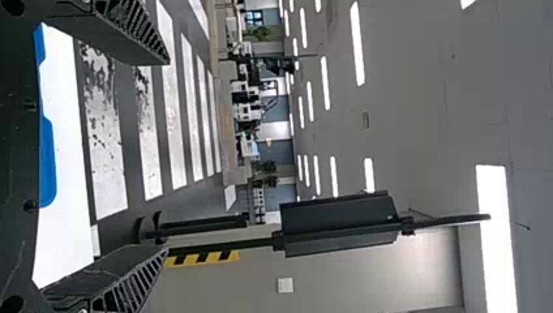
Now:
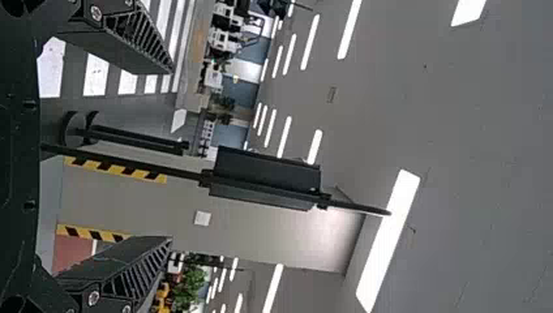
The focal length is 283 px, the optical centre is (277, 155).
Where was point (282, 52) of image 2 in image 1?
[303, 102]
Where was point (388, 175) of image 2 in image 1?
[463, 177]
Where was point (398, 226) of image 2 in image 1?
[504, 227]
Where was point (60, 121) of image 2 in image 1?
[132, 230]
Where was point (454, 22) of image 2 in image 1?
[465, 4]
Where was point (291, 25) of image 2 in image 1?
[302, 76]
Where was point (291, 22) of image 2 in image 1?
[301, 73]
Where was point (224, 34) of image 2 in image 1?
[246, 106]
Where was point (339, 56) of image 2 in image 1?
[359, 83]
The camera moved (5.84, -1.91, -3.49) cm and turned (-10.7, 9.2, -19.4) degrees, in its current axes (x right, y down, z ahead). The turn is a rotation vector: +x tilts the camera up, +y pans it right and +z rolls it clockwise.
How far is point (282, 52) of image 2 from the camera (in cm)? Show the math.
Same point in image 1: (303, 102)
Lens distortion: small
Without the rotation = (303, 102) rotated by (10.7, -9.2, 19.4) degrees = (284, 51)
Parallax in x = 284 − 282 = 2 px, too small to triangulate
Estimated depth ≈ 906.9 cm
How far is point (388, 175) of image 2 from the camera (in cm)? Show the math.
Same point in image 1: (463, 177)
Lens distortion: small
Without the rotation = (463, 177) rotated by (10.7, -9.2, 19.4) degrees = (395, 173)
Parallax in x = 395 − 388 = 7 px, too small to triangulate
Estimated depth ≈ 256.8 cm
